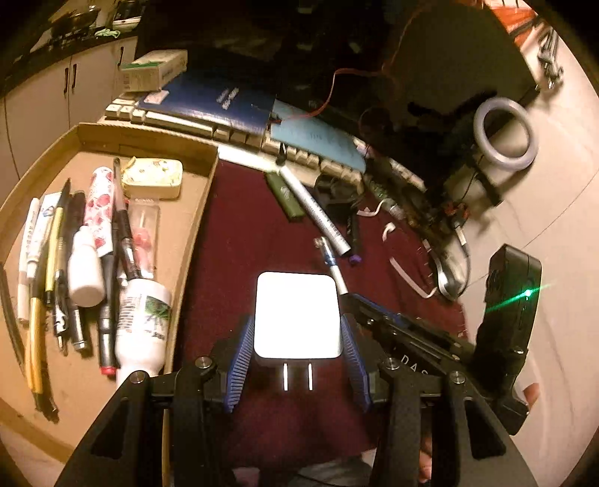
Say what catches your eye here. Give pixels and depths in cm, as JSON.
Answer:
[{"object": "small tin", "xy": [153, 177], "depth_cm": 18.1}, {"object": "white plug adapter", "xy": [297, 314], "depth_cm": 11.5}, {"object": "blue book", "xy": [209, 103], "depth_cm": 25.4}, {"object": "keyboard", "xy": [239, 132], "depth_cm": 27.3}]

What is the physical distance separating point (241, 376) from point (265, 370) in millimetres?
84

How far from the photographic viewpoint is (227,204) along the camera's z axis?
232 millimetres

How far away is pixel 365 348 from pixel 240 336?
0.178 feet

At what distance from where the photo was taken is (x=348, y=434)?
0.499 feet

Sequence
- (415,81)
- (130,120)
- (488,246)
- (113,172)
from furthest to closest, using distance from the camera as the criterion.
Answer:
(488,246)
(415,81)
(130,120)
(113,172)

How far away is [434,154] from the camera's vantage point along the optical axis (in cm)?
38.5

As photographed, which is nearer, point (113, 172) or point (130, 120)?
point (113, 172)

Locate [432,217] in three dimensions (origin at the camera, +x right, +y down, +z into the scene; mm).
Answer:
(255, -76, 373)

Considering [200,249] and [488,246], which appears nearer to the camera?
[200,249]

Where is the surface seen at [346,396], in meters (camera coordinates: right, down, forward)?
(0.045, 0.123, 0.174)

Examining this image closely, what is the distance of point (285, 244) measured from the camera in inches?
9.42

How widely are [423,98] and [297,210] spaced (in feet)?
1.055

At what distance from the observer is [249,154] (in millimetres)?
291

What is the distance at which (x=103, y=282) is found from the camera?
11.2 cm

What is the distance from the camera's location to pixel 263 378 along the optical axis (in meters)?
0.155

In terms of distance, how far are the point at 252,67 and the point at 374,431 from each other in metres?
0.514

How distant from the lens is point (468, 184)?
1.251ft
